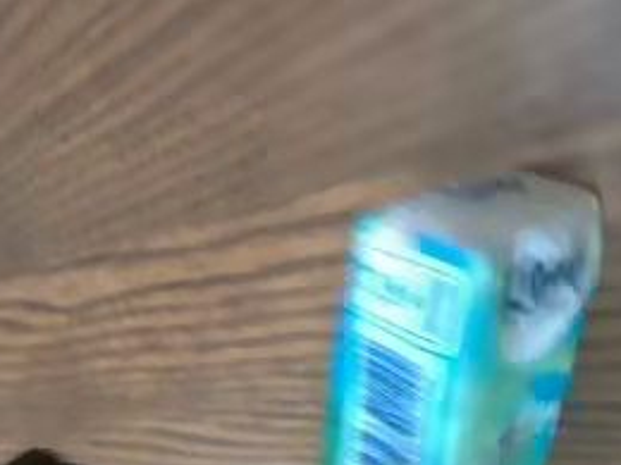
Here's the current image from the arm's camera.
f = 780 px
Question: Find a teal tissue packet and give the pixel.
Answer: <452, 399>

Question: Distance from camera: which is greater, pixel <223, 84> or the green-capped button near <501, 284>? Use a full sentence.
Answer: I'd need a view that shows the green-capped button, and this one doesn't.

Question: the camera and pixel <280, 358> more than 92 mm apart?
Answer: yes

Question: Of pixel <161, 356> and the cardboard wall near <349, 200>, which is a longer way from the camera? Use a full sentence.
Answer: I don't see any cardboard wall in this image.

